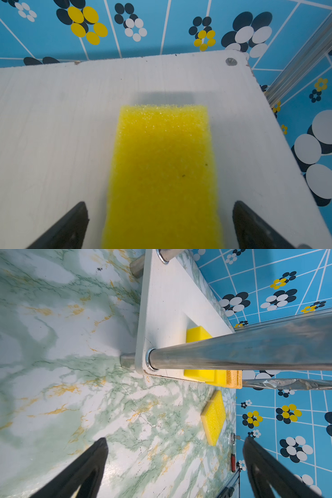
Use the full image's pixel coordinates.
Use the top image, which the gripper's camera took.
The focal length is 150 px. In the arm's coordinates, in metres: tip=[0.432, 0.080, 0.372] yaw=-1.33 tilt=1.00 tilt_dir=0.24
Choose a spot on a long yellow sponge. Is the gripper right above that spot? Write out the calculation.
Long yellow sponge: at (163, 155)
Where the gripper would land: (158, 208)
Error right in the picture: about 0.004 m
Error up in the picture: about 0.029 m
Picture right, in the arm's axes = (cos(yaw), sin(yaw)) = (cos(-1.33), sin(-1.33)) = (0.238, -0.971)
Picture up, in the arm's axes = (-sin(yaw), cos(yaw)) = (0.971, 0.238)
Move = error right * picture right + error up * picture up = 0.004 * (0.238, -0.971) + 0.029 * (0.971, 0.238) = (0.029, 0.003) m
Goal = tip + move = (0.432, 0.080) + (0.029, 0.003) = (0.461, 0.083) m
Length of the move = sqrt(0.029^2 + 0.003^2) = 0.029 m
Lined up (within 0.02 m)? 0.029 >= 0.02, so no
